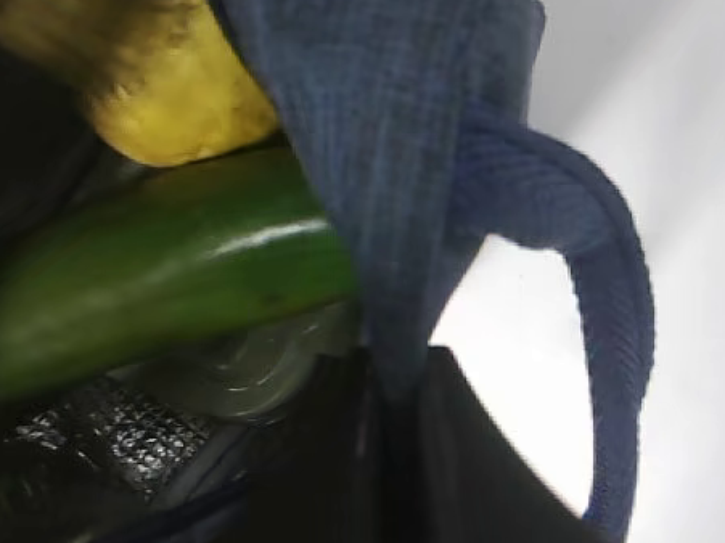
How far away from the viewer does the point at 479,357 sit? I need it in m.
Estimated at 0.321 m.
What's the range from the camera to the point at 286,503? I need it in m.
Its depth is about 0.079 m.
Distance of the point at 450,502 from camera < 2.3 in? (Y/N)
N
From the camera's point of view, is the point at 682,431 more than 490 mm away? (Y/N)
N
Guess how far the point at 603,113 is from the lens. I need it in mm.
Close to 301 mm.
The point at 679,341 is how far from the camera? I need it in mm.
307 mm or so.
